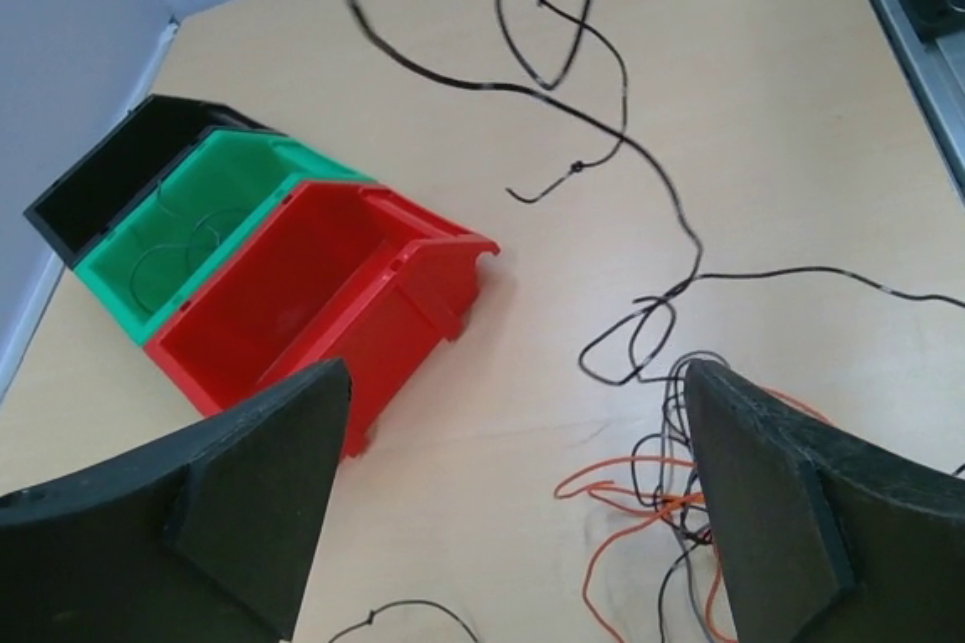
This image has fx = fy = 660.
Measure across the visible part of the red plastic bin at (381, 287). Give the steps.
Physical size ~ 12.8 cm
Edges: (246, 243), (408, 377)
Size in the image = sqrt((408 - 246)**2 + (377 - 243)**2) = 210 px
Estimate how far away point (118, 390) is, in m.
0.484
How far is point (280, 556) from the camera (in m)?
0.113
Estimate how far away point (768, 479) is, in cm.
10.0
